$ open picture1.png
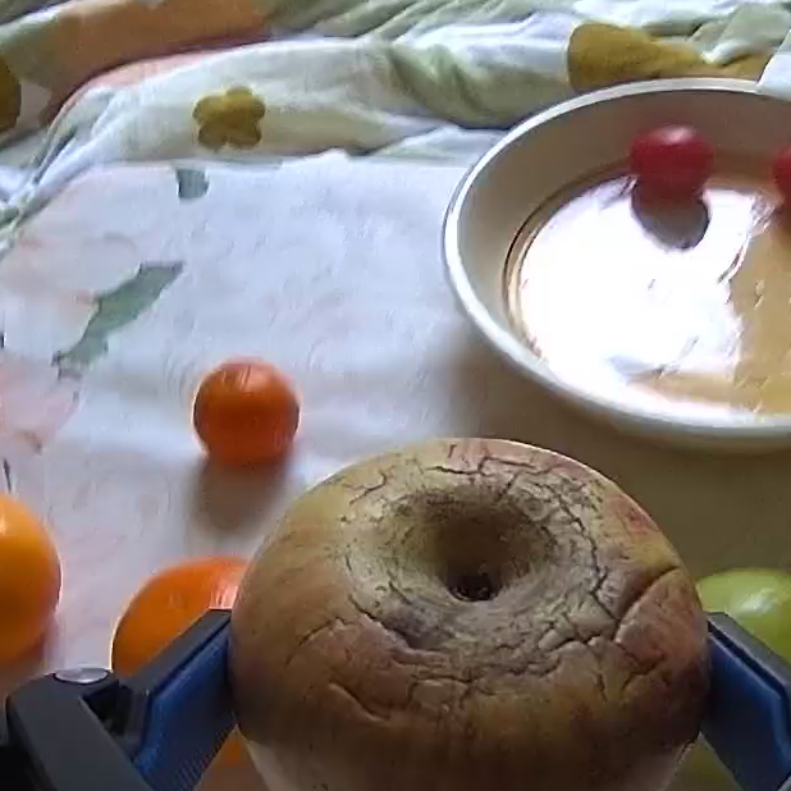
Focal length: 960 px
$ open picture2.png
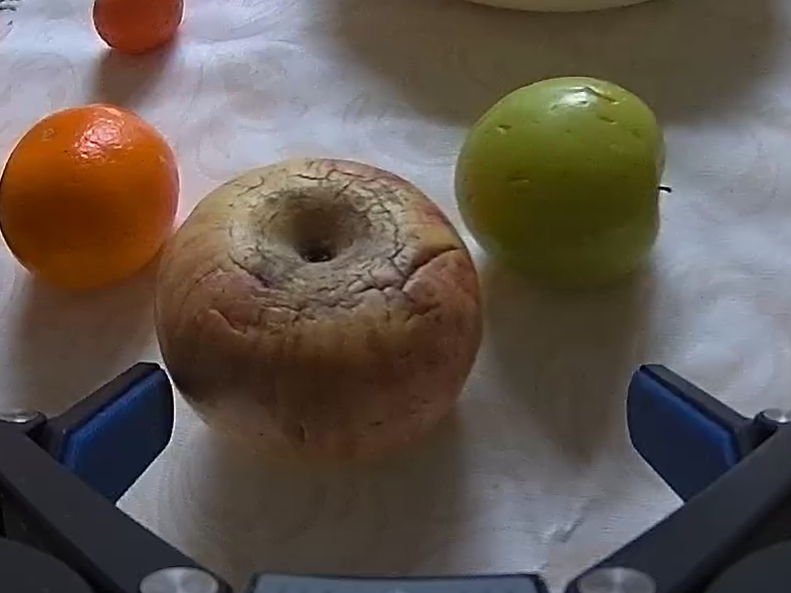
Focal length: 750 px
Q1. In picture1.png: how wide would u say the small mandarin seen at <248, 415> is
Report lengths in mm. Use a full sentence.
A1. From the image, the width of the small mandarin seen at <248, 415> is estimated at 37 mm.

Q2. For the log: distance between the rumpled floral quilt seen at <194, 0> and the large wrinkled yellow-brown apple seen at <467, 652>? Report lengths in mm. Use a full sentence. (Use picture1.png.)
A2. The 3D distance between the rumpled floral quilt seen at <194, 0> and the large wrinkled yellow-brown apple seen at <467, 652> comes to 942 mm.

